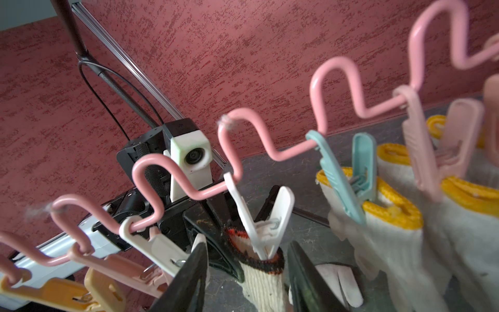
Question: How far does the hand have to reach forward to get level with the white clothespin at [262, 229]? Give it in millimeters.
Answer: 26 mm

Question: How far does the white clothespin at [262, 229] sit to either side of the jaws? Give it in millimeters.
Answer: right: 10 mm

